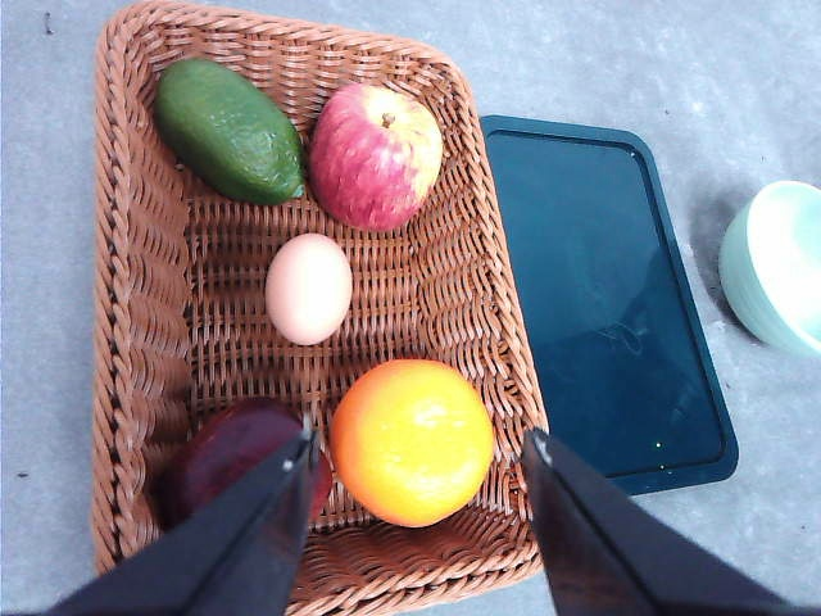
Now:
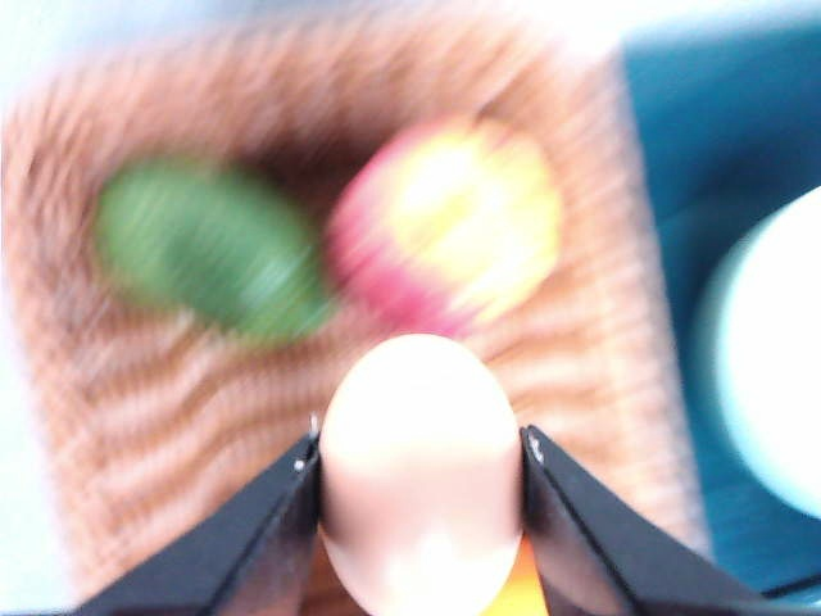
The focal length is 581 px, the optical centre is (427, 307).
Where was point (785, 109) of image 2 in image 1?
[608, 163]
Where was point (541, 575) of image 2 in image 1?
on the gripper
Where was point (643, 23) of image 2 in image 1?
[524, 96]
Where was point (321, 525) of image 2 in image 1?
on the gripper
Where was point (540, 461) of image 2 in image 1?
on the gripper
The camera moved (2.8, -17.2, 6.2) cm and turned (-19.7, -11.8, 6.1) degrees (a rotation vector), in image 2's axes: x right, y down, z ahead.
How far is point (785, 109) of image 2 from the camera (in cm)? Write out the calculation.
Same point in image 1: (608, 163)
Lens distortion: small
Corrected for the turn = (608, 163) rotated by (19.7, 11.8, -6.1) degrees = (766, -143)
Shift in y = -143 - 109 = -252 px
Pixels from centre = -143 - 307 = -450 px
Depth = (focal length * move down - pixels from centre * move ahead) / shift = (581 * (-17.2) - (-450) * 6.2) / (-252) = (-9993.2 - (-2790)) / (-252) = -7203.2 / (-252) = 28.6 cm
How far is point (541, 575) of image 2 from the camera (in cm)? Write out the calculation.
Same point in image 1: it moves with the camera, so can't triangulate
Estimated depth: about 10.7 cm
